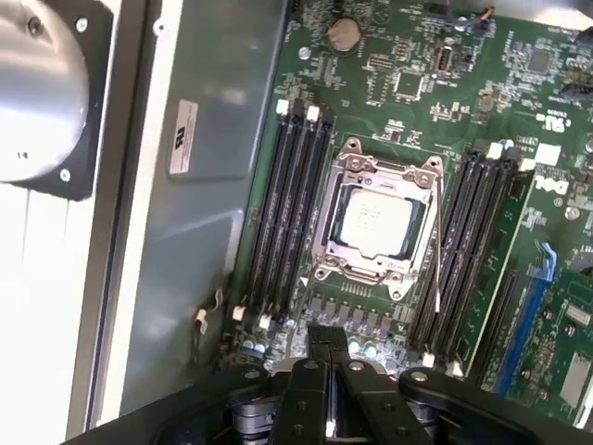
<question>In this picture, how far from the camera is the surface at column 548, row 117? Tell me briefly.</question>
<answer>I'd estimate 228 millimeters.</answer>
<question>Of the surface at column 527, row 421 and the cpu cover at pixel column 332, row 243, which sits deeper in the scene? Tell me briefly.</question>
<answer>It's the cpu cover at pixel column 332, row 243.</answer>
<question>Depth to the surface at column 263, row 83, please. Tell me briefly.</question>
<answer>Roughly 238 millimeters.</answer>
